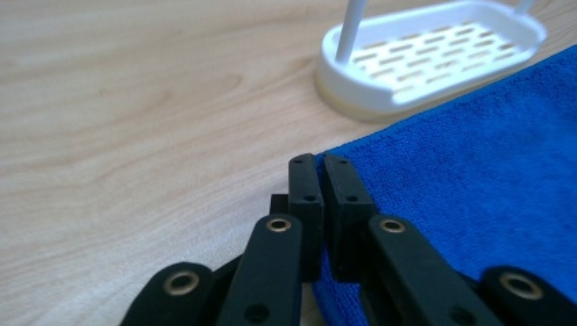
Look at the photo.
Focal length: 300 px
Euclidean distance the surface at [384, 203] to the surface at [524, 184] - 8 cm
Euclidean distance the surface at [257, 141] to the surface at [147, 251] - 7 cm
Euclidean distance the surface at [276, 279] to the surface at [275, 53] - 18 cm
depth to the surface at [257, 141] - 15 cm
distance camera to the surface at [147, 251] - 12 cm
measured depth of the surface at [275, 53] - 20 cm
